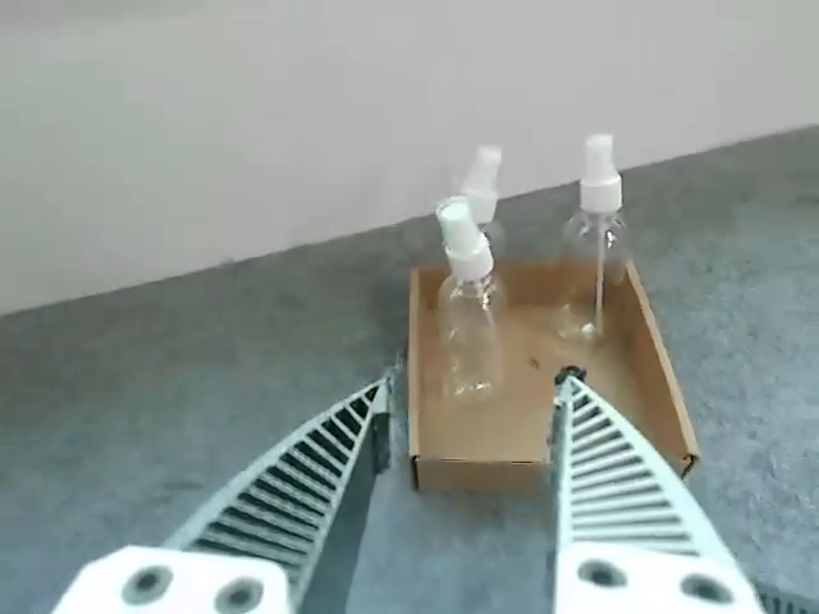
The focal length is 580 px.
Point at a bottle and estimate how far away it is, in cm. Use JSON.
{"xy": [470, 294], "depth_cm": 31.6}
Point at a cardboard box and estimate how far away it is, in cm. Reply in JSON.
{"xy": [488, 447], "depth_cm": 35.4}
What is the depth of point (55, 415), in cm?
39.9
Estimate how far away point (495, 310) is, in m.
0.33
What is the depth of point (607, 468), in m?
0.10
